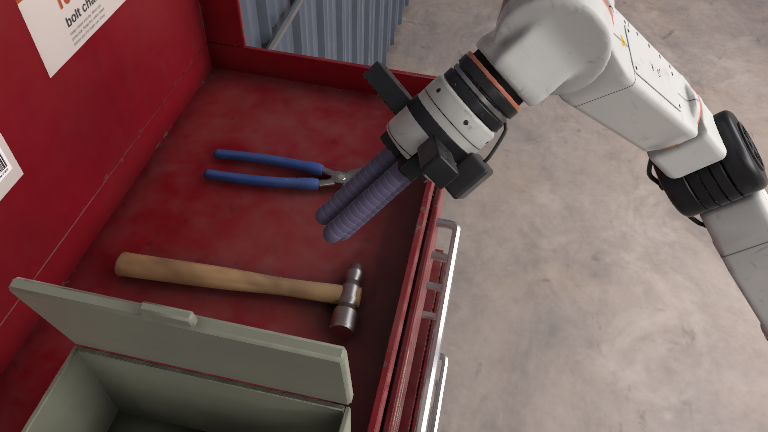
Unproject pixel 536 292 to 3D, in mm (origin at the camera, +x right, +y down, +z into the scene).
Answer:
(617, 310, 2478)

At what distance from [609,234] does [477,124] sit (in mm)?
2411

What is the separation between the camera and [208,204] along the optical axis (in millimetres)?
859

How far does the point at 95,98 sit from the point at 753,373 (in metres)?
2.416

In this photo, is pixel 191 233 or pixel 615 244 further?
pixel 615 244

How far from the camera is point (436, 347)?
0.812 m

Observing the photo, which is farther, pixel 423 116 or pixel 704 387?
pixel 704 387

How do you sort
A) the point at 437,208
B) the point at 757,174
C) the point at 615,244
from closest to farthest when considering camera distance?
1. the point at 757,174
2. the point at 437,208
3. the point at 615,244

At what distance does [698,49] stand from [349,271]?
3670 millimetres

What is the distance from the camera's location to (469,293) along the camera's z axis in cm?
246.2

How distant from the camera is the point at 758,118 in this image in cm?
327.6

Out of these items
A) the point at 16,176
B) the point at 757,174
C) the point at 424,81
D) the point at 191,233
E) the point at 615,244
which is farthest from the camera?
the point at 615,244

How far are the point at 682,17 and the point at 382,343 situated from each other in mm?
3996

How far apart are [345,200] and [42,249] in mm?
407

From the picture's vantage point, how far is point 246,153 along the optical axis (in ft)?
2.985

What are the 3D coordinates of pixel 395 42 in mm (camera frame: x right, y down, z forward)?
(68, -1025, 3615)

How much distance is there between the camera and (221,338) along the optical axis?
44.2 cm

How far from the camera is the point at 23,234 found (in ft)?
2.210

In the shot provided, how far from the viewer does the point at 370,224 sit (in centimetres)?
84.7

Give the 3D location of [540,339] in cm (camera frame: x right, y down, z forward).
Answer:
(59.7, 47.1, 233.5)

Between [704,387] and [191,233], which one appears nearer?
[191,233]

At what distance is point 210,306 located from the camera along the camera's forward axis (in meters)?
0.750

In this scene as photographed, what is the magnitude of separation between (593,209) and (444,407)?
3.971 feet
